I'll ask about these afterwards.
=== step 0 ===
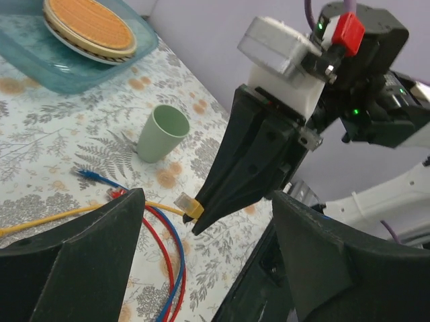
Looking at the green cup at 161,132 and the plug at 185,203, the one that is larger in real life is the green cup.
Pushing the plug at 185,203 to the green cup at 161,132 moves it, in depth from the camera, farther
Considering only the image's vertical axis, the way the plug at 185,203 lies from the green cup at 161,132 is down.
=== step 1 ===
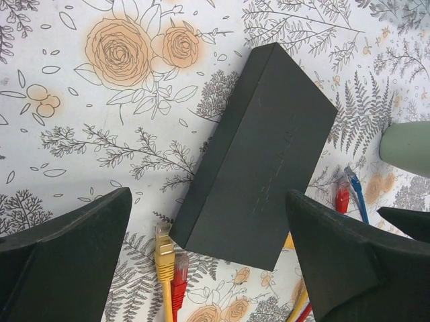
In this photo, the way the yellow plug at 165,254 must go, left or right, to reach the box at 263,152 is right.
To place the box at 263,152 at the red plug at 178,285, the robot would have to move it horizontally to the left in the image.
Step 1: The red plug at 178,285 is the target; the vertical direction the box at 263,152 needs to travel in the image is down.
